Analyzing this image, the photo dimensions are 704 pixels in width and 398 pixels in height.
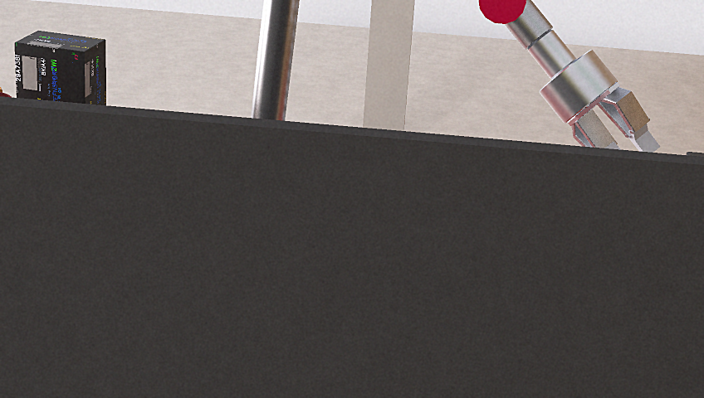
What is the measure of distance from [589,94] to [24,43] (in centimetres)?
72.4

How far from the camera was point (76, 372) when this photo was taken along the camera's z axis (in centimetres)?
113.2

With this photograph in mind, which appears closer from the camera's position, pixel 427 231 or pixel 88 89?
pixel 427 231

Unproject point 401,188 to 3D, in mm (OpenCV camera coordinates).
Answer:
(40, -8, 1042)

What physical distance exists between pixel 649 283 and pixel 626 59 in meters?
5.021

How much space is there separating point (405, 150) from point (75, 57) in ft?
2.459

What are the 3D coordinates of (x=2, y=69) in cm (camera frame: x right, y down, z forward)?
(-141.6, -52.6, 517.7)

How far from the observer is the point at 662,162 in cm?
101.6

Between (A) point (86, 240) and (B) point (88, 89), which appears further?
(B) point (88, 89)

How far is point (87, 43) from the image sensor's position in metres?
1.677

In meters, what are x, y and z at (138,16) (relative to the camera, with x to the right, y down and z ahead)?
(-1.016, -0.870, 6.083)

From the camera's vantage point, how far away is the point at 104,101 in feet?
5.668

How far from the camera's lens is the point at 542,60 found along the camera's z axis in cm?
157.7

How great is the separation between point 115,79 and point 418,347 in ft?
13.852

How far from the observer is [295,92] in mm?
5138

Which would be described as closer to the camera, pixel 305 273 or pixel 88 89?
pixel 305 273

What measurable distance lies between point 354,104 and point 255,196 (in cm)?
400.0

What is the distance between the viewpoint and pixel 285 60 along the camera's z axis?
1.592 metres

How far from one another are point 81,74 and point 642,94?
4083 millimetres

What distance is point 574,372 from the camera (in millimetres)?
1093

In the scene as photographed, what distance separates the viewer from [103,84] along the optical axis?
1.717m
